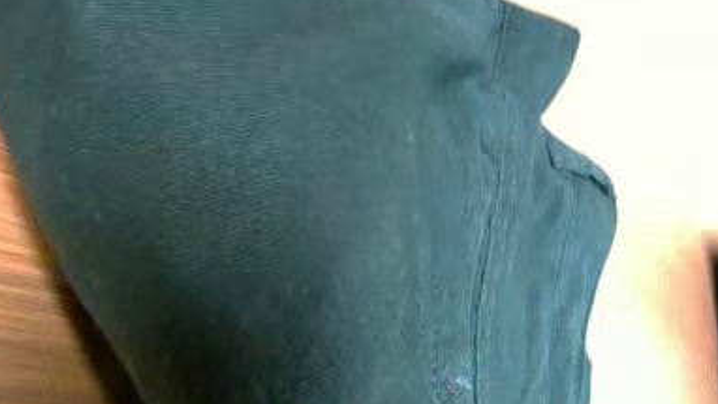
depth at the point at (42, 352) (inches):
5.0
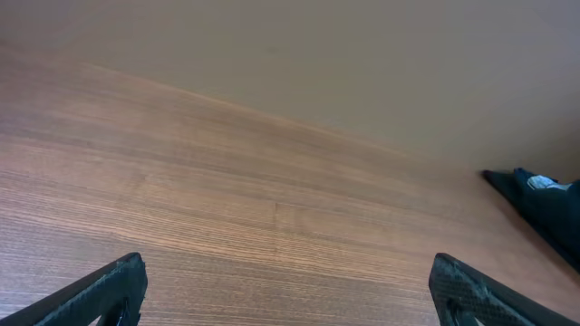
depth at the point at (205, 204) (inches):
13.7
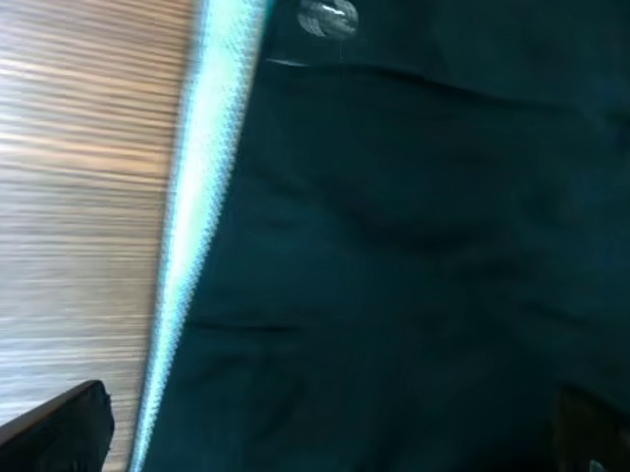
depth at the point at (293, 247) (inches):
7.5
